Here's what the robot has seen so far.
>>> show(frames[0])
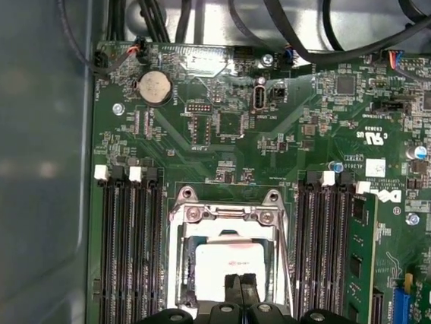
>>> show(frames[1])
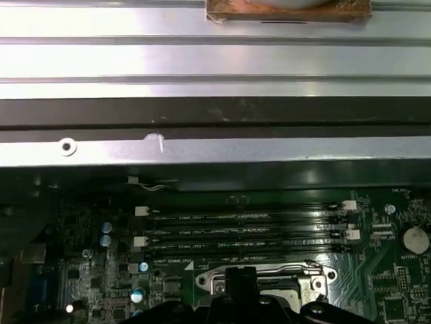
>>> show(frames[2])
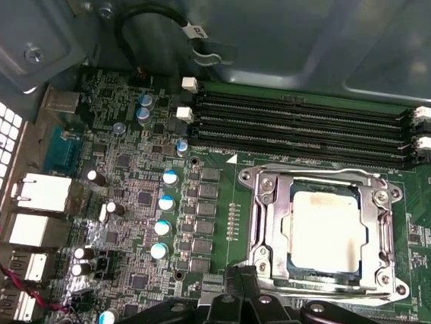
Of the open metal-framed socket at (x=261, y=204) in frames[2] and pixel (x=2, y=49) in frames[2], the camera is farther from the open metal-framed socket at (x=261, y=204) in frames[2].
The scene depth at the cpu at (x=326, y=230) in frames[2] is 0.171 m.
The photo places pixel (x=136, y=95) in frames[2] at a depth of 0.200 m.
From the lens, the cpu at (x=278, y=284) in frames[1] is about 0.212 m away.
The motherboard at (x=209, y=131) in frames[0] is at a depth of 0.197 m.
